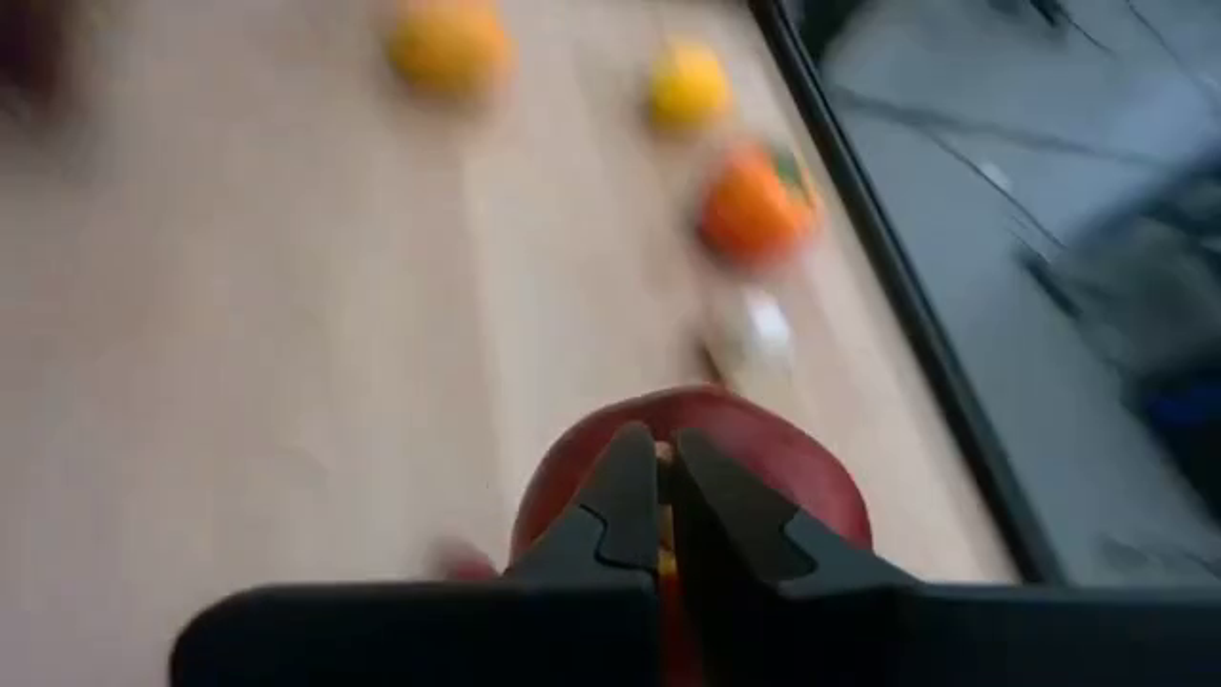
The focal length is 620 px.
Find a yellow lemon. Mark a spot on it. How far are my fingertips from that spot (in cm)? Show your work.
Where the fingertips would meet: at (676, 451), depth ≈ 10.9 cm
Yellow lemon: at (689, 94), depth ≈ 43.8 cm
Forward = object depth - fingertip depth = 43.8 - 10.9 = 32.9 cm
Right of the fingertips ≈ 4.2 cm
Down from the fingertips ≈ -19.8 cm
Distance = √(forward² + right² + down²) = √(32.9² + 4.2² + (-19.8)²) = 38.6 cm
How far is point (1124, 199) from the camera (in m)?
2.755
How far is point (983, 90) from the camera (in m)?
2.802
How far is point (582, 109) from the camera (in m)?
0.438
